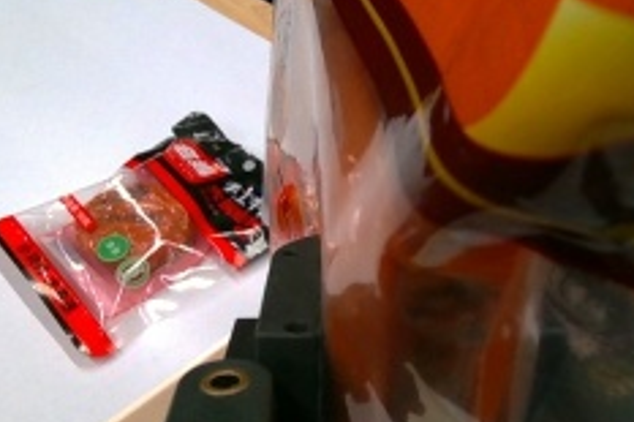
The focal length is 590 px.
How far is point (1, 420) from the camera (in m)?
0.265
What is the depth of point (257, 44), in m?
0.509
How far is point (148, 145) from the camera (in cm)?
40.5
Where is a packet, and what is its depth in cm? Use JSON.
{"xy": [123, 249], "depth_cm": 31.4}
